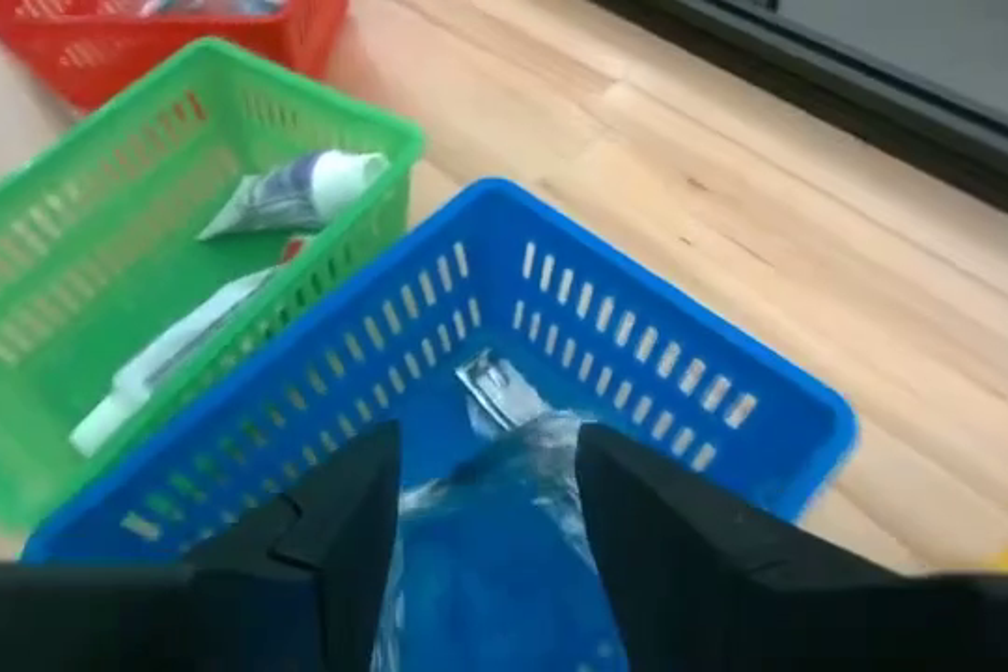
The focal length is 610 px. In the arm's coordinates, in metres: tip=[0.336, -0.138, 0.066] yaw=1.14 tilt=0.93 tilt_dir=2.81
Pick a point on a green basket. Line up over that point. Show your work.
Green basket: at (19, 262)
Going straight down, the gripper lands at: (513, 545)
Offset right in the picture ≈ -0.167 m
Offset up in the picture ≈ 0.093 m
Picture right, in the arm's axes = (cos(yaw), sin(yaw)) = (cos(1.14), sin(1.14)) = (0.418, 0.909)
Picture up, in the arm's axes = (-sin(yaw), cos(yaw)) = (-0.909, 0.418)
Move = offset right * picture right + offset up * picture up = -0.167 * (0.418, 0.909) + 0.093 * (-0.909, 0.418) = (-0.154, -0.113) m
New position = tip + move = (0.336, -0.138) + (-0.154, -0.113) = (0.182, -0.251) m
Length of the move = sqrt((-0.154)^2 + (-0.113)^2) = 0.191 m
Lined up before the move (within 0.02 m)? 0.191 >= 0.02, so no
